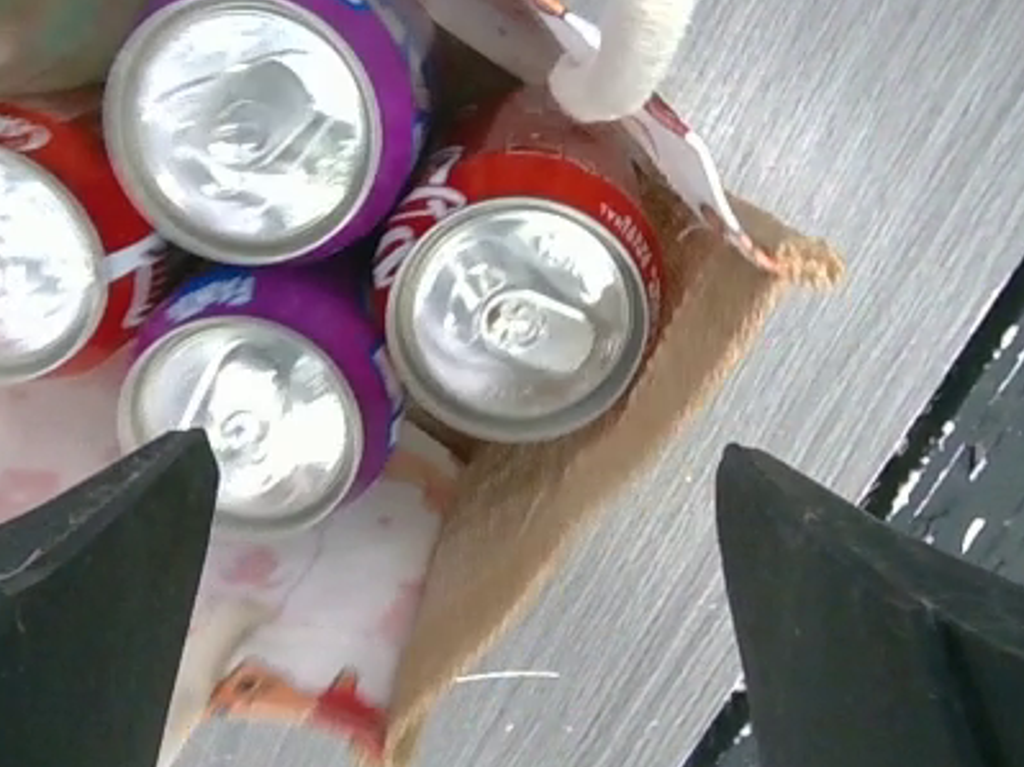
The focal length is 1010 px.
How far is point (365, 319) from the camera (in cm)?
22.7
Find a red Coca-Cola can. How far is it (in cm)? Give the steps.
Pixel: (519, 275)
Edges: (397, 210), (649, 336)
Size in pixels = sqrt((649 - 397)^2 + (336 - 210)^2) = 282 px
Actual size: about 6.0 cm
Depth = focal length * actual size / size in pixels = 1010 * 6.0 / 282 = 21.5 cm
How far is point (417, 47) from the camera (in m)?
0.237
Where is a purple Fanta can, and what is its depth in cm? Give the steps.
Pixel: (263, 109)
Edges: (103, 108), (424, 118)
Size in pixels = sqrt((424 - 103)^2 + (118 - 108)^2) = 321 px
Actual size: about 6.6 cm
Depth = focal length * actual size / size in pixels = 1010 * 6.6 / 321 = 20.8 cm
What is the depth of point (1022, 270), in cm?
31.9
